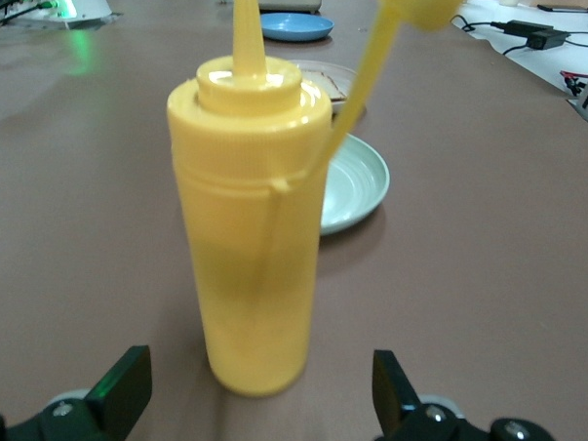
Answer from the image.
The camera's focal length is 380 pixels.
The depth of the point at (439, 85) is 0.66 m.
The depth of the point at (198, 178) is 0.13 m.
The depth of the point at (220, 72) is 0.13 m.
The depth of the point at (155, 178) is 0.39 m.
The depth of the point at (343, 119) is 0.11 m.
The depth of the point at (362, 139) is 0.48 m.
